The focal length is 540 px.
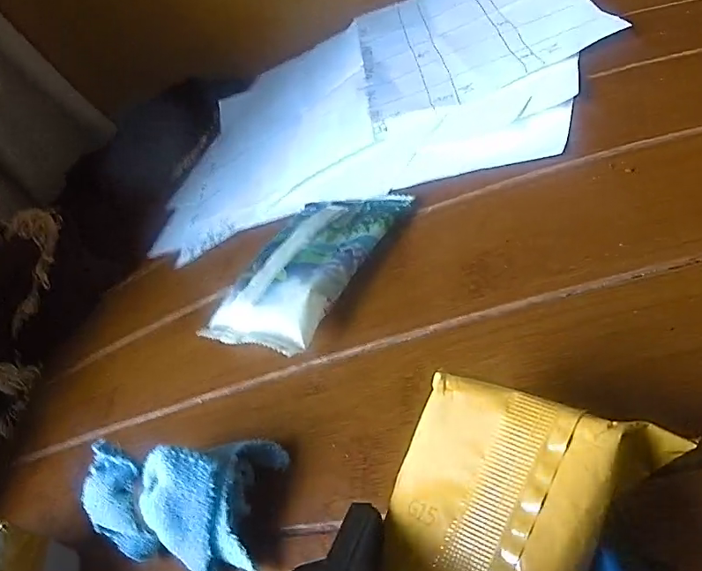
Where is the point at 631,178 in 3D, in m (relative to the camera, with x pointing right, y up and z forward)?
(0.098, 0.042, 0.174)

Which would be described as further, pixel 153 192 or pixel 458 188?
pixel 153 192

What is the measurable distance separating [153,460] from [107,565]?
84 mm

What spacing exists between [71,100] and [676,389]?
61.6 centimetres

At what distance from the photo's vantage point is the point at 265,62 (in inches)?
19.48

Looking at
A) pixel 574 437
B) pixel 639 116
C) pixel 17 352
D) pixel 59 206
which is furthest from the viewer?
pixel 59 206

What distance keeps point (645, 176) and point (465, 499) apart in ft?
0.454

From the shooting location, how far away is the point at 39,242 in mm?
415

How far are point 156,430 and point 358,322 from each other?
4.59 inches

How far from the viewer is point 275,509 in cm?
17.2

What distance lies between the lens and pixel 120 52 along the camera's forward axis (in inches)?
19.36

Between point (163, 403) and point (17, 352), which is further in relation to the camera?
point (17, 352)

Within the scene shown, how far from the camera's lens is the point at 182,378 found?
9.99 inches

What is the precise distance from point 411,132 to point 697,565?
0.233 meters

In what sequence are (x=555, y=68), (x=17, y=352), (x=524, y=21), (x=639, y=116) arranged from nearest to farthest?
(x=639, y=116)
(x=555, y=68)
(x=524, y=21)
(x=17, y=352)

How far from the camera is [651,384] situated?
0.126 meters

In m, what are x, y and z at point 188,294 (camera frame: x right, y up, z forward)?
(-0.094, -0.003, 0.303)

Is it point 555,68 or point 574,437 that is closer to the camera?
point 574,437

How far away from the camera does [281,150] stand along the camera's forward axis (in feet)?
1.140

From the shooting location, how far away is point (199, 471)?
0.166 m

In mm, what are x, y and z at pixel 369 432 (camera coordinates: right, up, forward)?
(5, -47, 170)

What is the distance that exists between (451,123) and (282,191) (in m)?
0.104

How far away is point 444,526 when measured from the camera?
9.8cm
